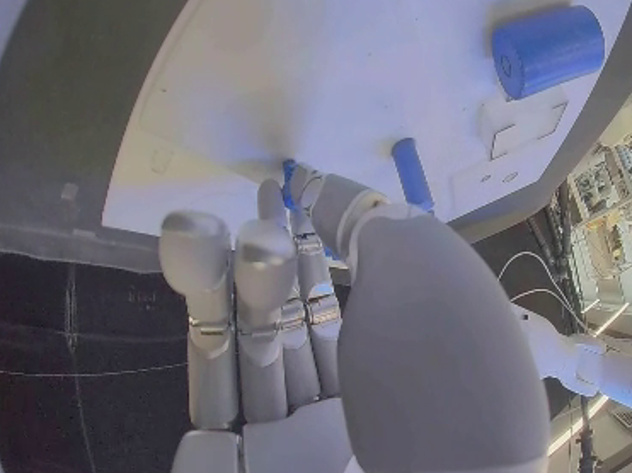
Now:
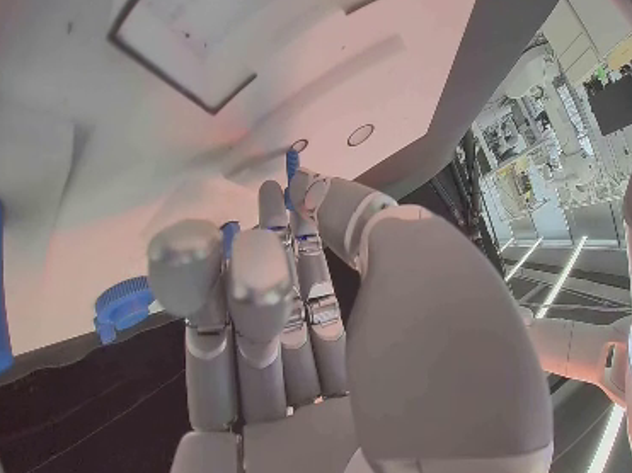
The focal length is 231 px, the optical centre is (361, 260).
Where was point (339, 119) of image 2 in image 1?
[505, 168]
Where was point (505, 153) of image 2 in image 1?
[597, 205]
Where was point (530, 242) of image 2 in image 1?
[616, 307]
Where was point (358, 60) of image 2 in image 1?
[524, 144]
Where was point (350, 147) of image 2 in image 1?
[501, 182]
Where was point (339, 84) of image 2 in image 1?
[514, 152]
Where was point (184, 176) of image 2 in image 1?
[440, 176]
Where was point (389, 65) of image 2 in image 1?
[533, 145]
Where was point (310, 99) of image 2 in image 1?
[502, 157]
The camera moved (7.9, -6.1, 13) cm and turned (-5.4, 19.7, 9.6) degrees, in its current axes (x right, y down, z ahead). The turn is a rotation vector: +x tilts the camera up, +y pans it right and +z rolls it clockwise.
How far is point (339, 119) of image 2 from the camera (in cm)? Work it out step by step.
Match in image 1: (505, 168)
Lens distortion: too large to triangulate
Depth ≈ 13.4 cm
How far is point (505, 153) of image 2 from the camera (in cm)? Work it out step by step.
Match in image 1: (597, 205)
Lens distortion: too large to triangulate
Depth ≈ 297.1 cm
